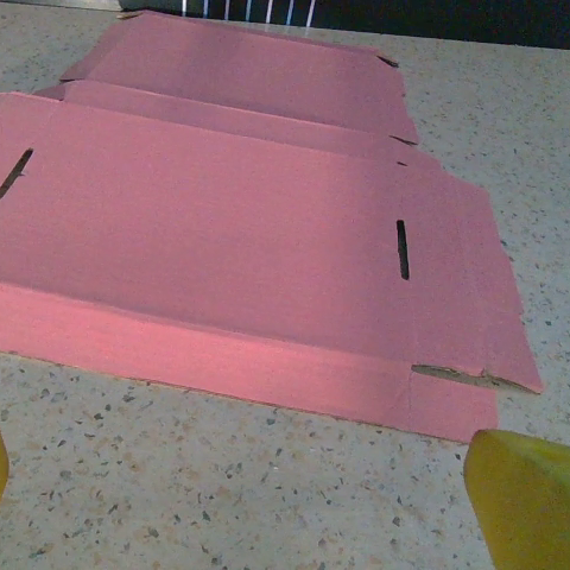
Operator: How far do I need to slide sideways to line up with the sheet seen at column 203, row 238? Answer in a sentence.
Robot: Measured sideways from the fingers, the position of the sheet is 1.5 cm left.
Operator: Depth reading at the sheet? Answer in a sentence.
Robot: Looking through the camera, the sheet is about 22.6 cm away.
